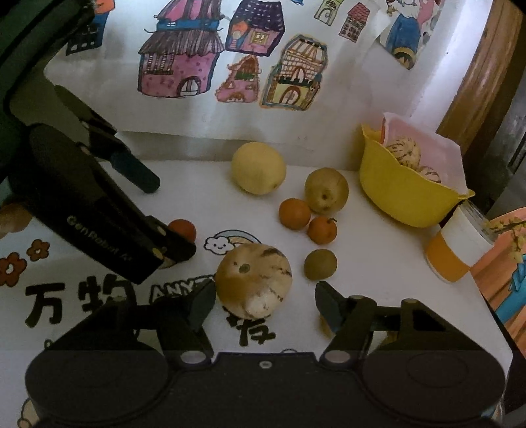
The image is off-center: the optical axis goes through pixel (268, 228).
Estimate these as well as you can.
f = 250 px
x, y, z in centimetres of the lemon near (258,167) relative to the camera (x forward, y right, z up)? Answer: [24.3, -0.7, 6.0]
